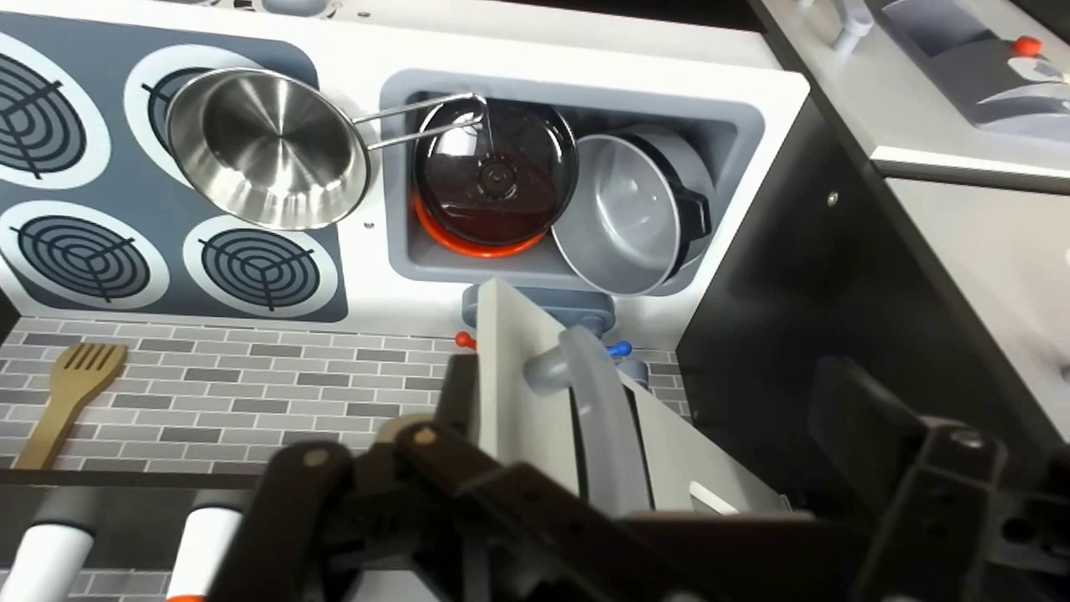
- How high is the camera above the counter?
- about 364 mm
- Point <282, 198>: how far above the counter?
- about 22 mm
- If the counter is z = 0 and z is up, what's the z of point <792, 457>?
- about 176 mm
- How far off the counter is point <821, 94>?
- about 0 mm
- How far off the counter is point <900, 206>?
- about 112 mm
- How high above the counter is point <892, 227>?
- about 125 mm
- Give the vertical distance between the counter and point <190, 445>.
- about 114 mm
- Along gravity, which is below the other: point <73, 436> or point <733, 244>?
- point <733, 244>
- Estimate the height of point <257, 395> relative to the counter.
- about 68 mm
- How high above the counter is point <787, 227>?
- about 50 mm
